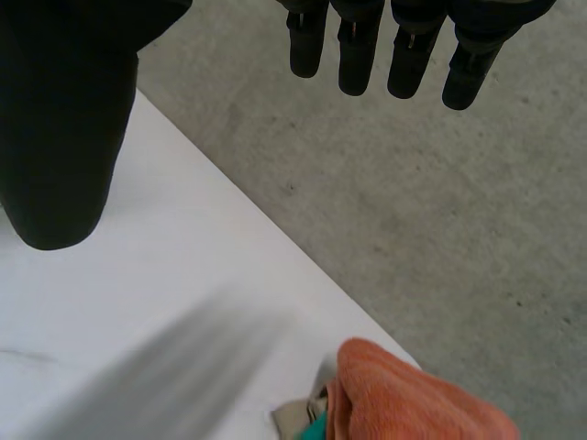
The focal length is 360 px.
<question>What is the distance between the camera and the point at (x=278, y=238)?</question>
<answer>Estimated at 68.9 centimeters.</answer>
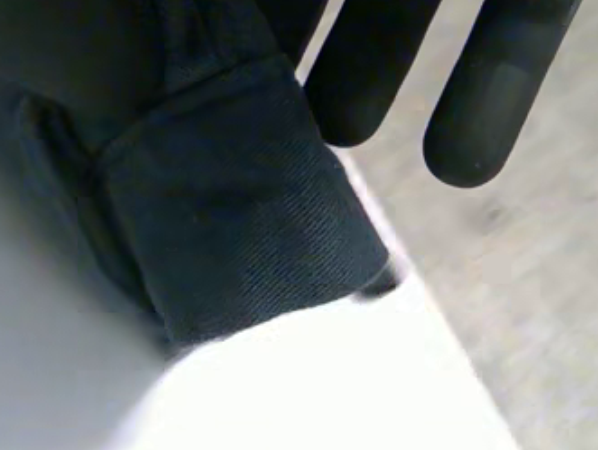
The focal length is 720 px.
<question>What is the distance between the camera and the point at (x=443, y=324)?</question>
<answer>Estimated at 53.9 centimeters.</answer>
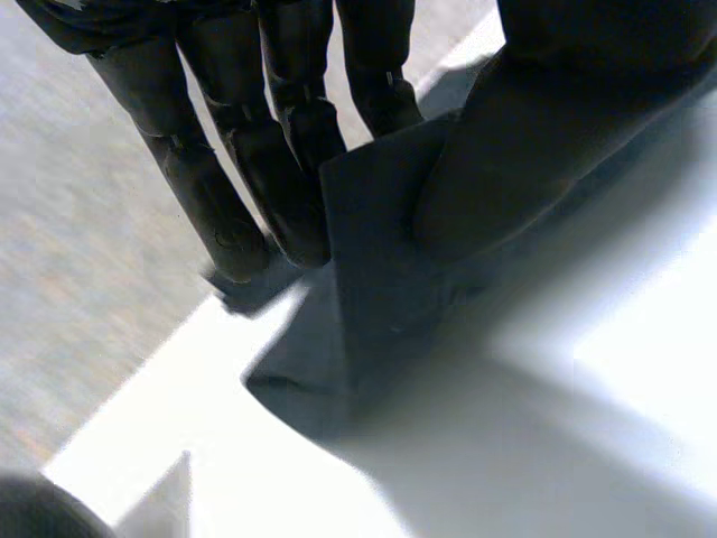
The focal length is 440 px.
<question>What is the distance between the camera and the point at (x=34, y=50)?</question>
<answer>Estimated at 50.8 centimeters.</answer>
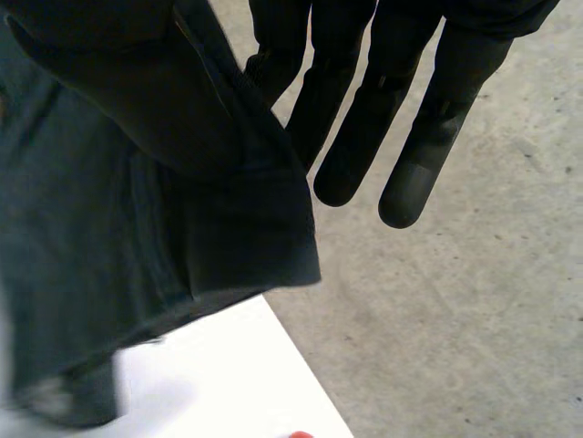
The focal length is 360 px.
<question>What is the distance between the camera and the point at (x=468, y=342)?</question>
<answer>Estimated at 64.2 centimeters.</answer>
